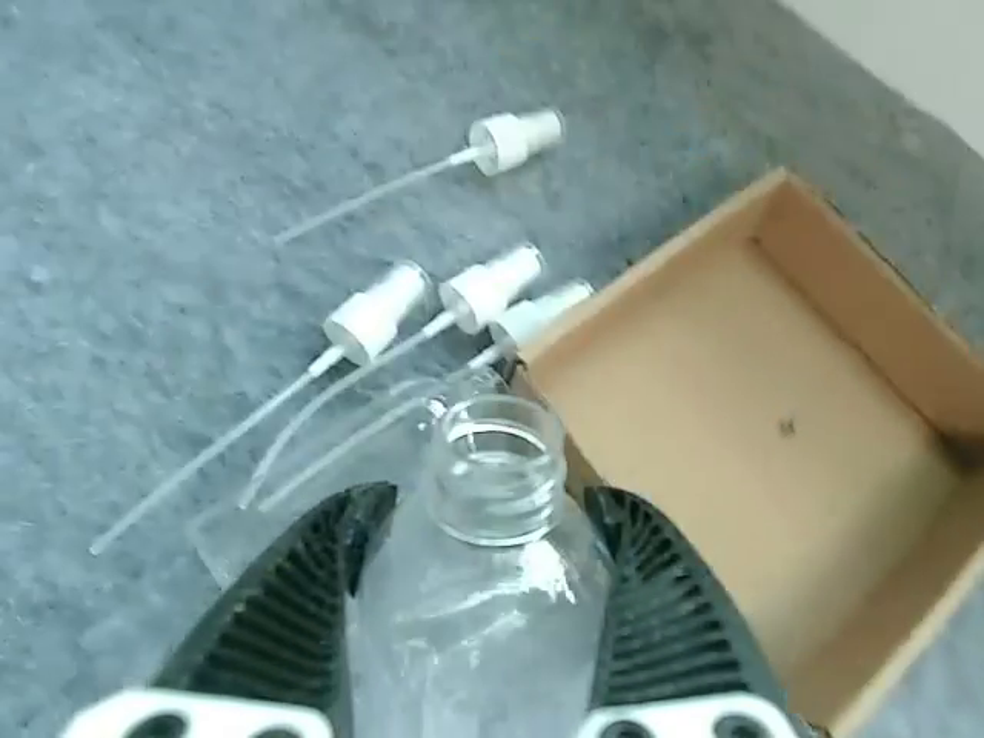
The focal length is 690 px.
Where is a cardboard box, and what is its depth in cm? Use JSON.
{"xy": [769, 417], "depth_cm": 28.7}
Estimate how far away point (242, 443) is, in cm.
24.6
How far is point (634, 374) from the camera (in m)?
0.283
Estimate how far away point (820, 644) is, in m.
0.251
